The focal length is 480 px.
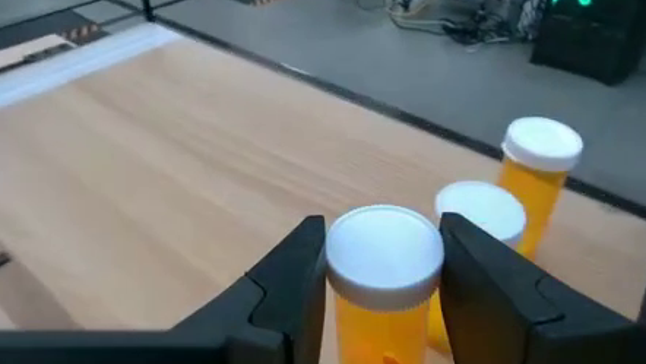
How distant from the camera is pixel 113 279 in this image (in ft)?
0.649

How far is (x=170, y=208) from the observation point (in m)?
0.231

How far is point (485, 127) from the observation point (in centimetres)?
203.0

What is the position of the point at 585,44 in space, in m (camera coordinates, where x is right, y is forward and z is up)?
(1.317, 2.303, 0.689)

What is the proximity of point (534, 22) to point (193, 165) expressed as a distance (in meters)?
2.724

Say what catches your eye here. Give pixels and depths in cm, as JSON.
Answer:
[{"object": "orange medicine bottle", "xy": [385, 315], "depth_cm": 9.2}]

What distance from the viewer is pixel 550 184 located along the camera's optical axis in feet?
0.581

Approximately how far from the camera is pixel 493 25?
2676 mm

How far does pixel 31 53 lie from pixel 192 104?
21.08 inches

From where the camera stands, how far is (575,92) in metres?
2.293

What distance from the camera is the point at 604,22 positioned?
2.205 m

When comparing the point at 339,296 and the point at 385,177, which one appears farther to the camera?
the point at 385,177

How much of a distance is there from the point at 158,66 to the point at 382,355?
0.304 meters

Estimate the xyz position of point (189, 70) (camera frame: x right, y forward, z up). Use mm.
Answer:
(-97, 342, 81)

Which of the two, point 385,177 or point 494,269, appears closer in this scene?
point 494,269

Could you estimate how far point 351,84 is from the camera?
2285 millimetres

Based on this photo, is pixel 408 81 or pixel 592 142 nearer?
pixel 592 142

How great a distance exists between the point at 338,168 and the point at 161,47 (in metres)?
0.204
